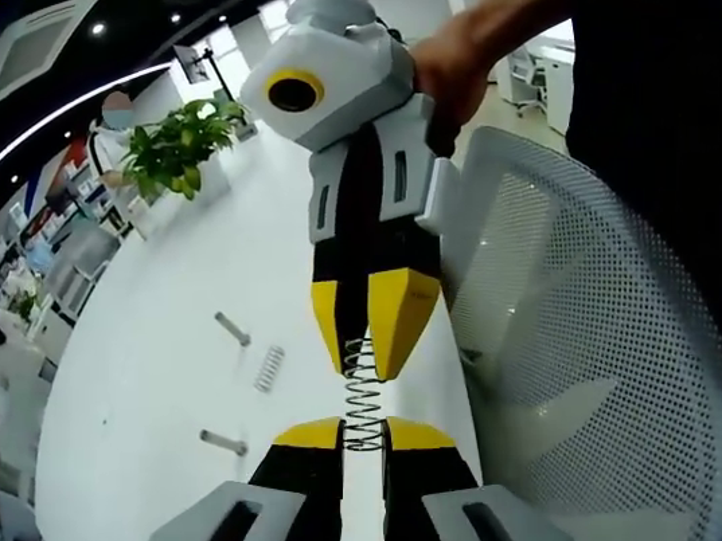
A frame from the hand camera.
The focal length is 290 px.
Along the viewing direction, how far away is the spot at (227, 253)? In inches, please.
19.7 inches
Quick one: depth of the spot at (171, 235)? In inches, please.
27.8 inches
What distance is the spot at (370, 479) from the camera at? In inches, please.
7.4 inches
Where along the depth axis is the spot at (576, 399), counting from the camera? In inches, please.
5.9 inches
